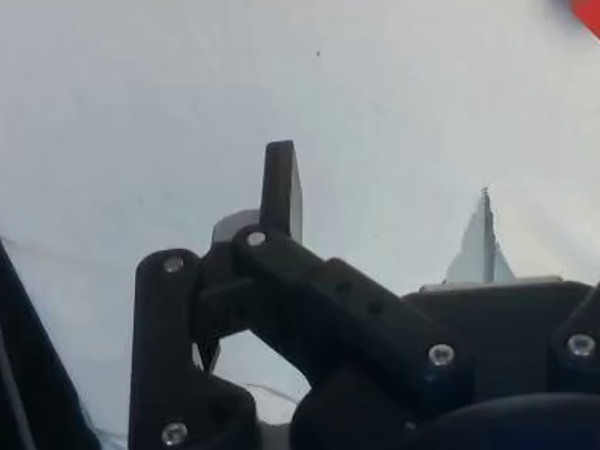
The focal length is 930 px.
What is the depth value of the spot at column 292, row 59, in mm? Answer: Approximately 617 mm
Depth to the spot at column 405, row 40, please. [mm] Answer: Approximately 603 mm
What distance is the spot at column 392, row 145 from the camera at, in mm? Answer: Approximately 662 mm
What distance is there between the spot at column 571, row 17 and the spot at column 435, row 183, in mm? Answer: Approximately 157 mm
What is the depth value of the spot at column 148, row 103, in mm? Answer: Approximately 648 mm
Which sits further from the lens, the spot at column 435, row 183 or the spot at column 571, row 17? Answer: The spot at column 435, row 183
Are the camera and the spot at column 135, row 117 separated by more than 300 mm? Yes or no? Answer: Yes
